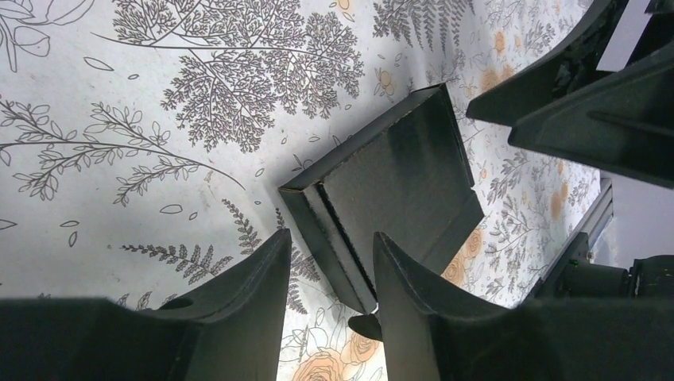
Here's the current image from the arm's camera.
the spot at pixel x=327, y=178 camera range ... 16.0 cm
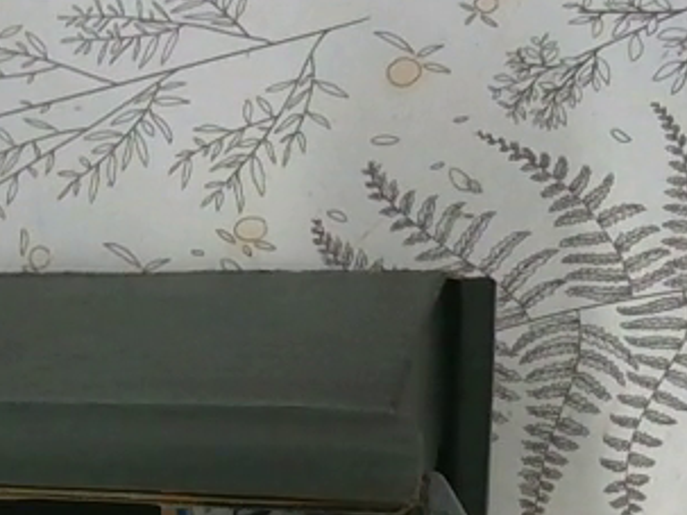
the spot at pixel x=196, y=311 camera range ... 20.1 cm
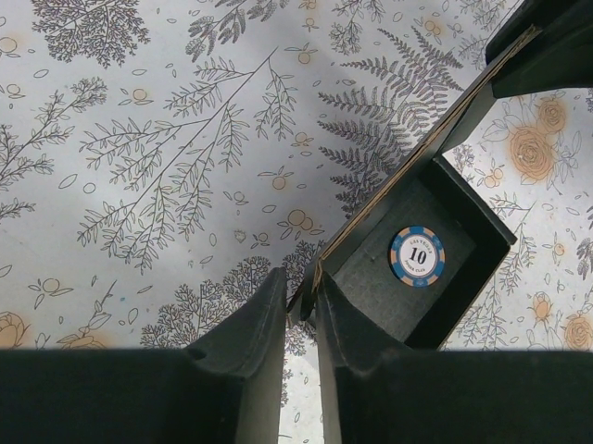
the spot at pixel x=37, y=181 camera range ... 21.6 cm
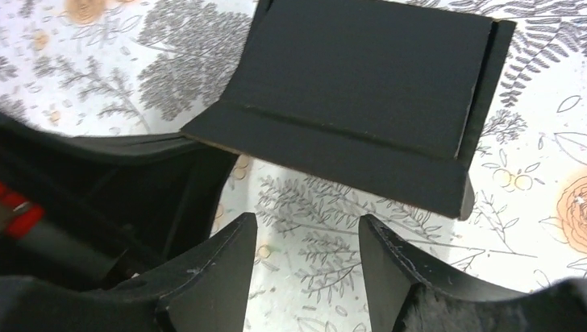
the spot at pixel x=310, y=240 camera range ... 20.5 cm
